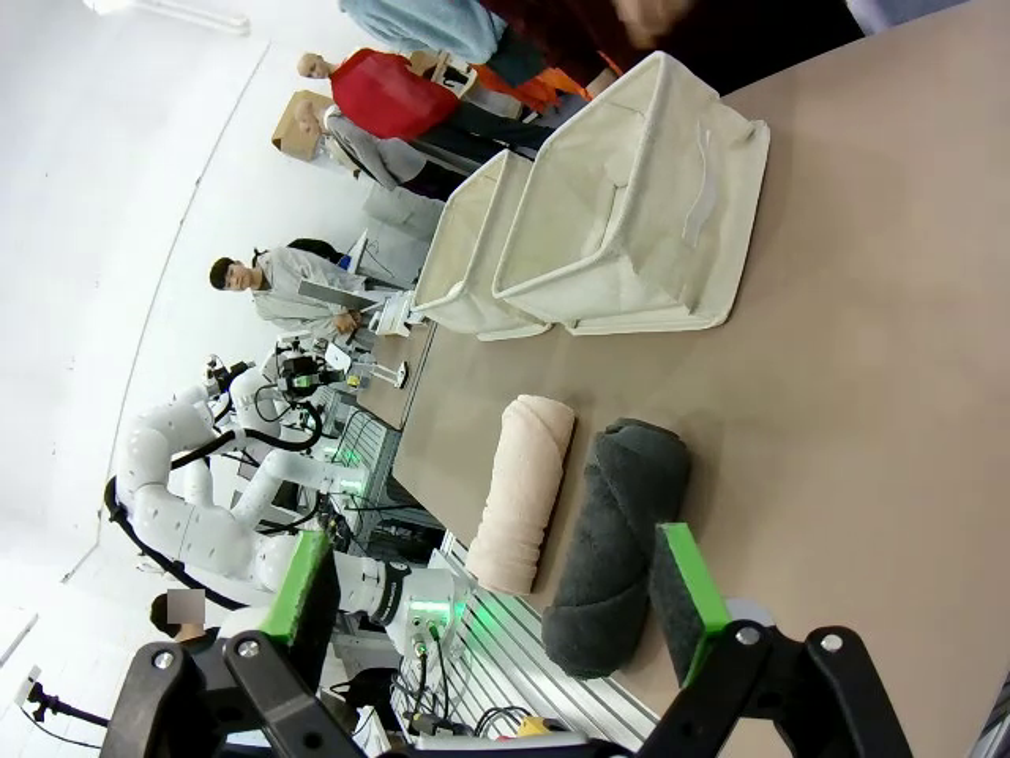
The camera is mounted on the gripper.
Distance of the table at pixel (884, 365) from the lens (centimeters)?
31.2 cm.

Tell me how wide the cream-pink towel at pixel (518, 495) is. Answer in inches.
3.0 in.

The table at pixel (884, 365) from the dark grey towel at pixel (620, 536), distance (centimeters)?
22.6 cm.

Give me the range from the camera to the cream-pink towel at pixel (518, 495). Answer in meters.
0.593 m.

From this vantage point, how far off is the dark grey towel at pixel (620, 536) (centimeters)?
41.6 cm.

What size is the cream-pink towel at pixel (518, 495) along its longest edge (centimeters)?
21.3 cm.

